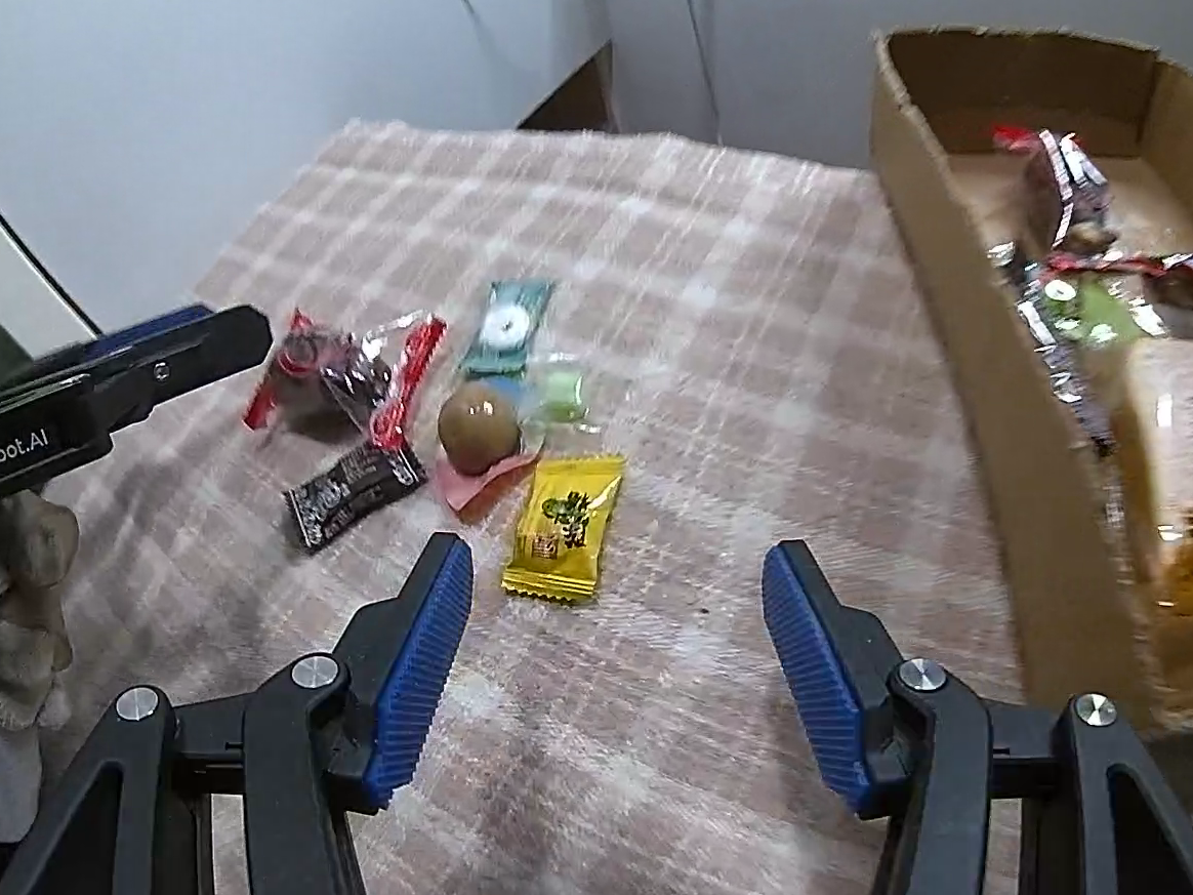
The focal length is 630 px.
### How far does the yellow candy packet @ (570, 498) lie from the point of view of this shot? Answer in a sentence.
It's roughly 18.1 cm from the lens.

### What's the yellow candy packet @ (570, 498)'s width? Tell me briefly.
Just about 2.4 cm.

